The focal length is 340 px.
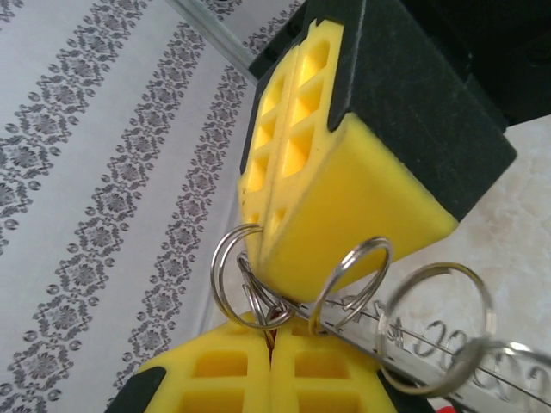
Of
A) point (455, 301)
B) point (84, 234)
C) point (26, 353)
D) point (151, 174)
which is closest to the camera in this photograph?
point (455, 301)

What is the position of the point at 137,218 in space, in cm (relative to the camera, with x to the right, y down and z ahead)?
(-21.8, 1.6, 55.8)

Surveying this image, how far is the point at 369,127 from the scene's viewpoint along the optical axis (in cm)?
6.2

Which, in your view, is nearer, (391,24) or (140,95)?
(391,24)

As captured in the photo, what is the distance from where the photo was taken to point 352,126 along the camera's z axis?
6.0cm

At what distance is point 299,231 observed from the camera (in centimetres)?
6.9

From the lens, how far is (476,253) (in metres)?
0.333

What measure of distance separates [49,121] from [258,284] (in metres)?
0.540

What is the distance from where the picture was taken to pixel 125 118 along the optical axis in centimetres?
57.8

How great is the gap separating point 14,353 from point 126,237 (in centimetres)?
20.2

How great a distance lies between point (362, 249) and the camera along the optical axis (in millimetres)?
70

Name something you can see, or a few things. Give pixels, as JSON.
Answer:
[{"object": "split ring", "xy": [234, 274]}]

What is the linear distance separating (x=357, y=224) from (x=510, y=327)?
30.6cm

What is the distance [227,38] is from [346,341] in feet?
2.704

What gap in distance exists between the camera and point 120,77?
1.929 feet

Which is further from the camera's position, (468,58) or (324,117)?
(468,58)

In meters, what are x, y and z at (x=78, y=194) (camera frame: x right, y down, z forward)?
(-0.284, -0.023, 0.500)

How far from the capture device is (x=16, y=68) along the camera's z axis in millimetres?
474
